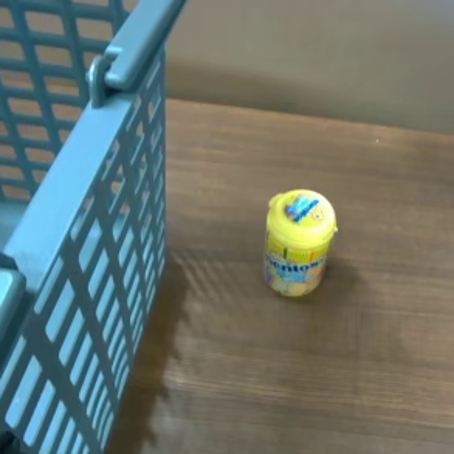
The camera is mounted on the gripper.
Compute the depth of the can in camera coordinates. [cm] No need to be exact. 41
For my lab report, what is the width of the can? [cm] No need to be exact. 5
